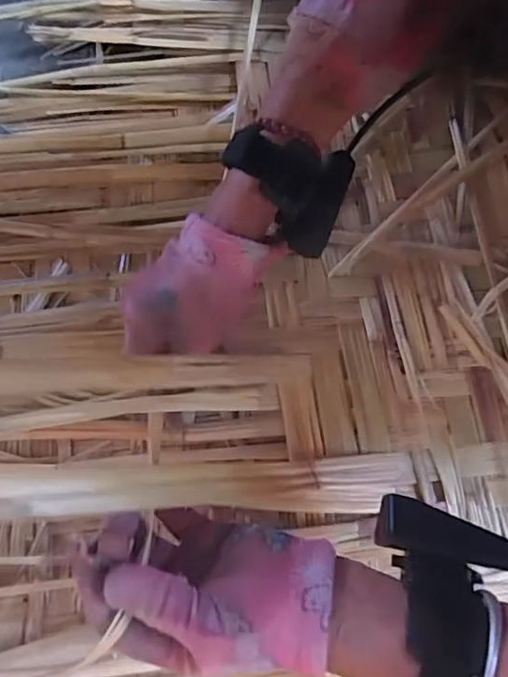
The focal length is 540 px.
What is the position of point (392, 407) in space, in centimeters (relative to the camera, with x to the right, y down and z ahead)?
(10.4, 4.9, 42.4)

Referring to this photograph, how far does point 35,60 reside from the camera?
0.487 metres

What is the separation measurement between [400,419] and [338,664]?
0.623 ft

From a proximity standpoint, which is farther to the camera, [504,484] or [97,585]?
[504,484]

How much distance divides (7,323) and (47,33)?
27.3 cm

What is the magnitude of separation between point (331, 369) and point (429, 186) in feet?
0.578

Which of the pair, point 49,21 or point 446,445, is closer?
point 446,445

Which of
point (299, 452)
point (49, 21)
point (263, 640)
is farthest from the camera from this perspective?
point (49, 21)

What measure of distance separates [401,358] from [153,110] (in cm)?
30.6

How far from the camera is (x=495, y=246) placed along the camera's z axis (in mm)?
465

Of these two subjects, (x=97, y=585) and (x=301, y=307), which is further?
(x=301, y=307)

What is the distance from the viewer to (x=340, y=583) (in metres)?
0.294

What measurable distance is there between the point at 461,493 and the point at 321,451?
0.365 feet

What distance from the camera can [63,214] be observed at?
0.447 metres

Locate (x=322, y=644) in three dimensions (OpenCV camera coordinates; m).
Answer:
(0.031, 0.142, 0.269)

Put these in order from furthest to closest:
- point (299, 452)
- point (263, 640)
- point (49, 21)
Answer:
point (49, 21) > point (299, 452) > point (263, 640)

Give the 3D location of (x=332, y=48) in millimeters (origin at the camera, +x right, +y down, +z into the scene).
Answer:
(42, -160, 289)

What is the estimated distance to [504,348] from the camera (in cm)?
44.2

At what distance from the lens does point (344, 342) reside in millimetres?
431

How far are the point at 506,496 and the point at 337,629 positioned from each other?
0.701 ft

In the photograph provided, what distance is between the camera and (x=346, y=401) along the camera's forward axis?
1.385ft

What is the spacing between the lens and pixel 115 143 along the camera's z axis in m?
0.449

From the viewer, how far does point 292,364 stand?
0.412 metres
